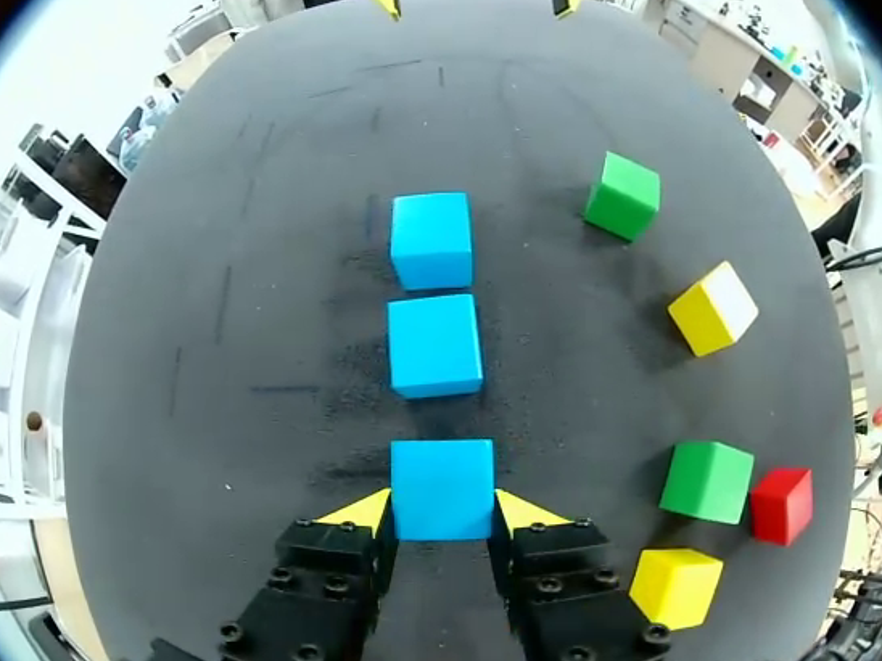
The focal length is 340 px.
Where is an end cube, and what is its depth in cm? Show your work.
Pixel: (443, 491)
Opposite edges: (391, 490), (494, 490)
Size in the image = 494 - 391 = 103 px
Real size: about 3.2 cm
Distance = focal length * real size / size in the image = 340 * 3.2 / 103 = 10.6 cm
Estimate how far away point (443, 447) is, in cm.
10.2
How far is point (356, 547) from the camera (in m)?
0.068
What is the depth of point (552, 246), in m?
0.150
